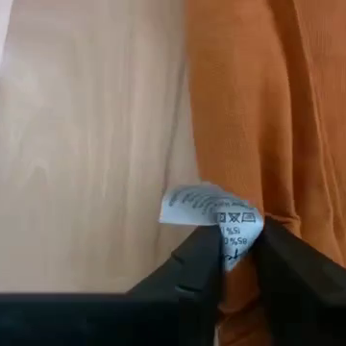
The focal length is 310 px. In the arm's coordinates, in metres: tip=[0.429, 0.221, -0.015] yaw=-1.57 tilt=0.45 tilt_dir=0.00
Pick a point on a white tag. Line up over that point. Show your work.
White tag: pixel (232, 244)
Spot straight below the gripper: (240, 226)
Gap right in the image ≈ -0.005 m
Gap up in the image ≈ -0.004 m
Image right, in the arm's axes = (cos(yaw), sin(yaw)) = (cos(-1.57), sin(-1.57)) = (0.001, -1.000)
Image up, in the arm's axes = (-sin(yaw), cos(yaw)) = (1.000, 0.001)
Move = gap right × image right + gap up × image up = -0.005 × (0.001, -1.000) + (-0.004) × (1.000, 0.001) = (-0.004, 0.005) m
Target = tip + move = (0.429, 0.221) + (-0.004, 0.005) = (0.425, 0.226) m
Length of the move = √((-0.004)² + 0.005²) = 0.006 m
Already lined up (within 0.02 m)? 0.006 < 0.02, so yes
